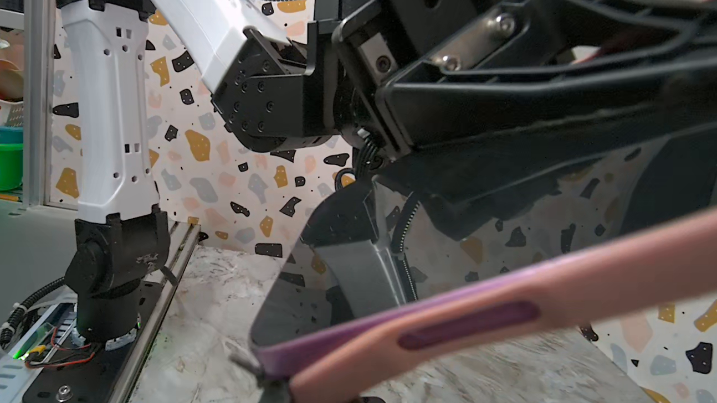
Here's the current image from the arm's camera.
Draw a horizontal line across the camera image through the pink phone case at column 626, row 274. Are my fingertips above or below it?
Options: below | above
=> below
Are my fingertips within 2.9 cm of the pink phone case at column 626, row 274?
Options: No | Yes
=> No
